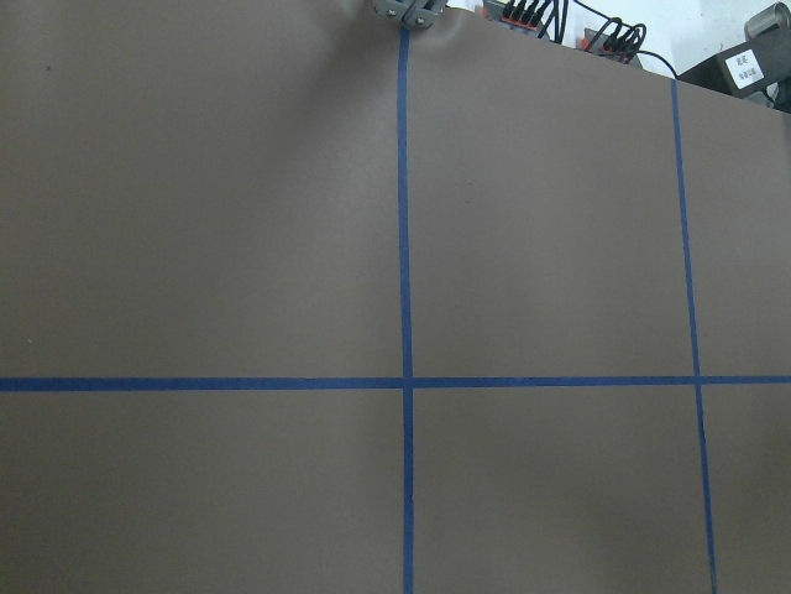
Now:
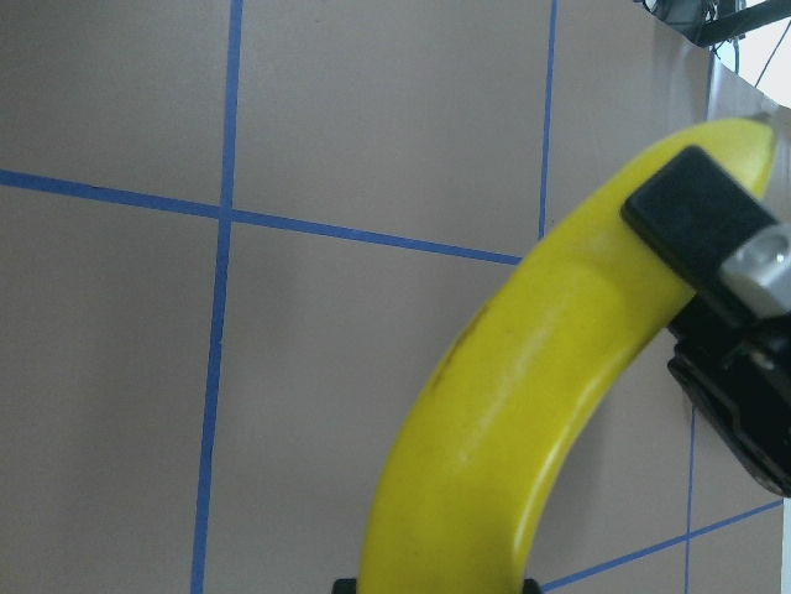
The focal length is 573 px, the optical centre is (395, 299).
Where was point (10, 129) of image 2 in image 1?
[248, 344]
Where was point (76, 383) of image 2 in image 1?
[304, 547]
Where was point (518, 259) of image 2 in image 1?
[675, 378]
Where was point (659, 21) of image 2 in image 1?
[786, 115]
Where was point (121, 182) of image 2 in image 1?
[328, 371]
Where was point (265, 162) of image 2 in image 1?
[436, 332]
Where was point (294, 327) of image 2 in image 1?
[473, 476]
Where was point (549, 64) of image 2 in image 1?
[680, 186]
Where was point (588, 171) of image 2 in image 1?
[736, 278]
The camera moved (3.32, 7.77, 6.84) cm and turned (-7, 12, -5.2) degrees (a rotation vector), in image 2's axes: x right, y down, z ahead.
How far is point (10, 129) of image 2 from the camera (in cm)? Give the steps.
In image 1: (248, 344)
Lens distortion: small
With the camera's turn undone = (248, 344) rotated by (7, -12, 5.2) degrees = (110, 254)
Shift in y = 254 - 129 = 125 px
Pixels from centre = 254 - 299 = -45 px
Depth = (focal length · move down - pixels from centre · move ahead) / shift = (573 · 7.77 - (-45) · 6.84) / 125 = (4452.21 - (-307.8)) / 125 = 4760.01 / 125 = 38.1 cm
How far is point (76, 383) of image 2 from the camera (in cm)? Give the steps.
In image 1: (304, 547)
Lens distortion: small
With the camera's turn undone = (304, 547) rotated by (7, -12, 5.2) degrees = (162, 465)
Shift in x = 162 - 76 = 86 px
Pixels from centre = 162 - 395 = -233 px
Depth = (focal length · move right - pixels from centre · move ahead) / shift = (573 · 3.32 - (-233) · 6.84) / 86 = (1902.36 - (-1593.72)) / 86 = 3496.08 / 86 = 40.7 cm
